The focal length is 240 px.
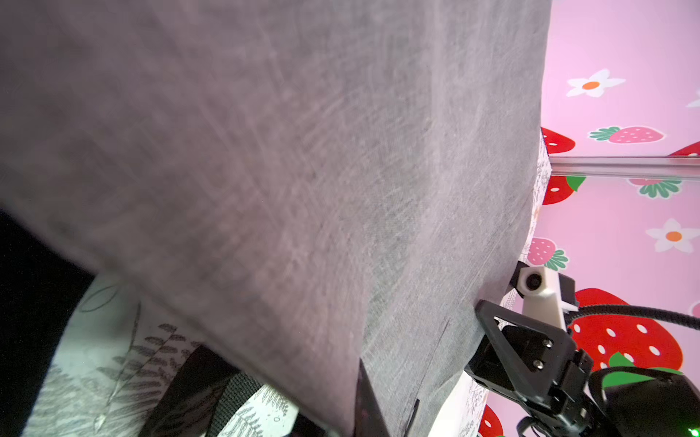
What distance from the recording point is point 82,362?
8.2 cm

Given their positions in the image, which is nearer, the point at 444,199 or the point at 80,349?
the point at 80,349

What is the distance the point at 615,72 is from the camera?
35.2cm

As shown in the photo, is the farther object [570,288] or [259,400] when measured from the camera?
[570,288]

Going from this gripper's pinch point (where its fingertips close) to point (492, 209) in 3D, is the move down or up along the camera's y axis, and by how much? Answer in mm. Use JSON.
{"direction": "up", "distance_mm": 65}

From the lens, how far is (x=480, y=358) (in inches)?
9.77

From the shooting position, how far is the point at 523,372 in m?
0.196

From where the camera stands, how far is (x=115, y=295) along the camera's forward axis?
83mm

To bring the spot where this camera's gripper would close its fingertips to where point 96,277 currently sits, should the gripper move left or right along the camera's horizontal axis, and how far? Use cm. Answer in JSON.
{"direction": "left", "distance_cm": 7.9}

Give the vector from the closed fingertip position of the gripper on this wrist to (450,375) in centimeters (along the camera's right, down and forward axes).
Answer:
(10.4, 8.2, 13.8)

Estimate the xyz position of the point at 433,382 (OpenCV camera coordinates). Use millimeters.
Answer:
(81, 128, 214)

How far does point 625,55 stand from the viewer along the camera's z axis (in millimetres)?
327

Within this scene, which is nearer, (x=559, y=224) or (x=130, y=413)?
(x=130, y=413)

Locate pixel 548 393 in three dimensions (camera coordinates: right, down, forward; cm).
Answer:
(16.4, 12.4, 19.3)

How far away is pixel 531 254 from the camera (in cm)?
63.2

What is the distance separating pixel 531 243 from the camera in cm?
63.7

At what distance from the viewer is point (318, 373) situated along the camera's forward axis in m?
0.084

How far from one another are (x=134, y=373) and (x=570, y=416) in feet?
0.930

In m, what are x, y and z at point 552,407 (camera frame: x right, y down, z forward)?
(0.163, 0.130, 0.188)

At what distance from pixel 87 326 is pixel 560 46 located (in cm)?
53.1

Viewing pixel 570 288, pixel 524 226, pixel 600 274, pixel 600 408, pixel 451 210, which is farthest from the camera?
pixel 600 274

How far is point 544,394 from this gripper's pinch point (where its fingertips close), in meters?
0.192

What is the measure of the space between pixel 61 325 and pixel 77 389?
0.076 feet

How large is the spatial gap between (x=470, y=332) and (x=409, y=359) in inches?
3.84

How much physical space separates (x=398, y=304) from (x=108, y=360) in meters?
0.135

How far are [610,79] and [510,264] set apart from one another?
1.114 ft

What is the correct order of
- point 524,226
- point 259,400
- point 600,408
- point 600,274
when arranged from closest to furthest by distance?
point 259,400
point 600,408
point 524,226
point 600,274
